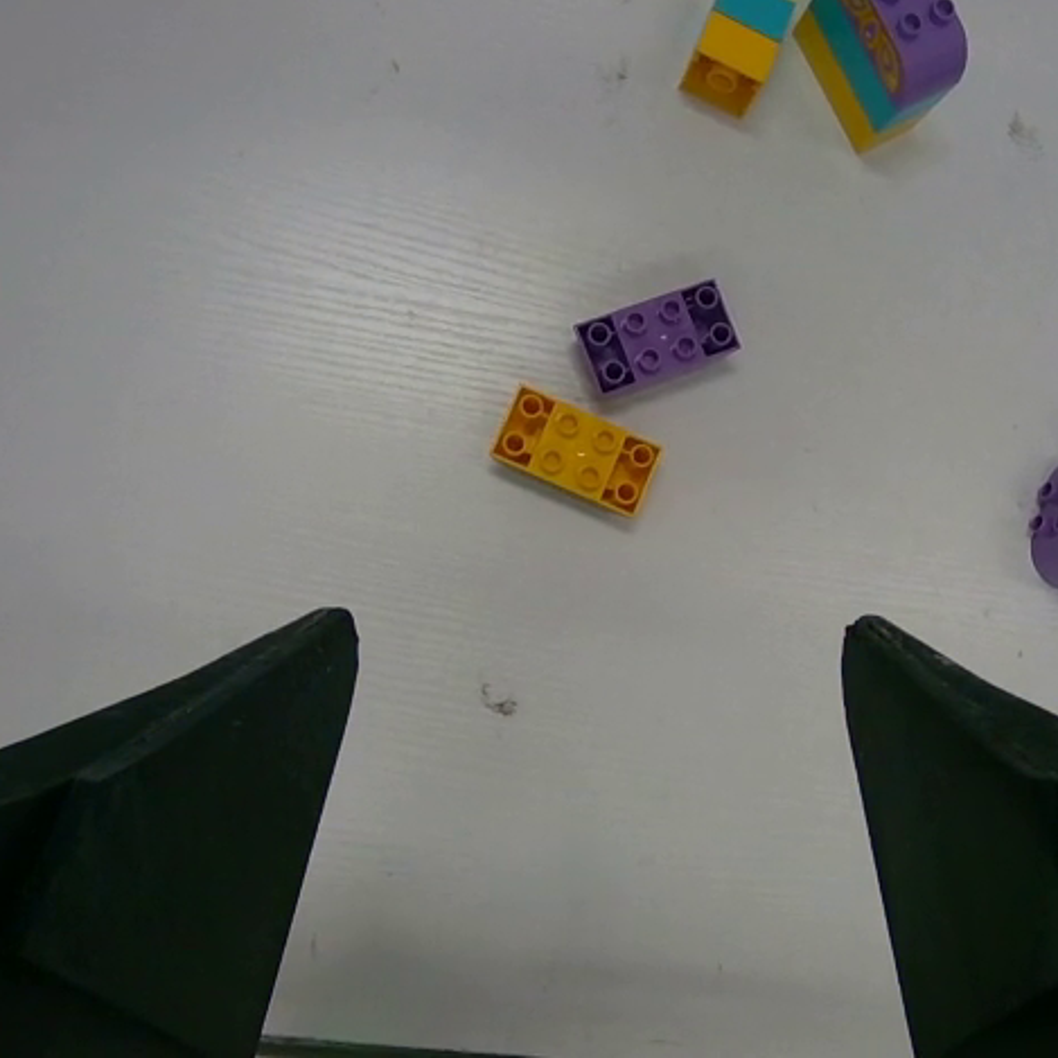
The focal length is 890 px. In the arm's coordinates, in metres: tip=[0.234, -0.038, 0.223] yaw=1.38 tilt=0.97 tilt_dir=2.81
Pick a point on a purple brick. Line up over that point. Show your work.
Purple brick: pixel (657, 341)
Where the gripper would land: (510, 610)
Error right in the picture ≈ 0.056 m
Error up in the picture ≈ 0.109 m
Picture right, in the arm's axes = (cos(yaw), sin(yaw)) = (cos(1.38), sin(1.38)) = (0.190, 0.982)
Picture up, in the arm's axes = (-sin(yaw), cos(yaw)) = (-0.982, 0.190)
Move = error right × picture right + error up × picture up = 0.056 × (0.190, 0.982) + 0.109 × (-0.982, 0.190) = (-0.096, 0.076) m
Goal = tip + move = (0.234, -0.038) + (-0.096, 0.076) = (0.138, 0.038) m
Length of the move = √((-0.096)² + 0.076²) = 0.122 m
Lined up before moving (within 0.02 m)? 0.122 ≥ 0.02, so no
